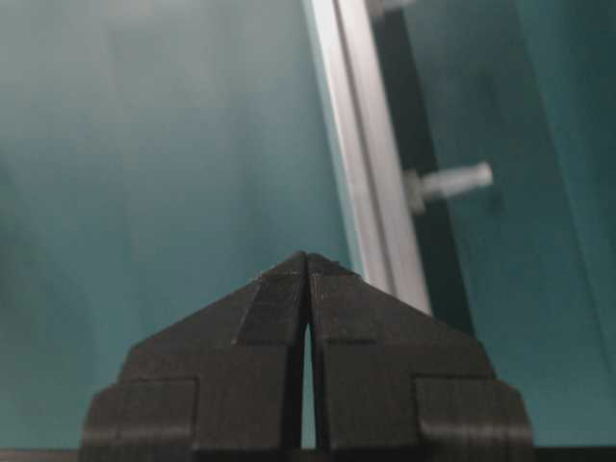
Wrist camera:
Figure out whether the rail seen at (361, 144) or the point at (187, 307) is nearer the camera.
The rail seen at (361, 144)

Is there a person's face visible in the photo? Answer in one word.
No

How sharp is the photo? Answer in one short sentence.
The photo looks soft and blurry.

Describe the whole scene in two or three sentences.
A dark, blocky gripper points up from the bottom of the view in front of a plain teal surface. A pale, straight strip runs down the right half at a slant, with a dark band alongside it. A short, light-coloured piece sticks out to the right of the strip.

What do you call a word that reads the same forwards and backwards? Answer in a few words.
A palindrome

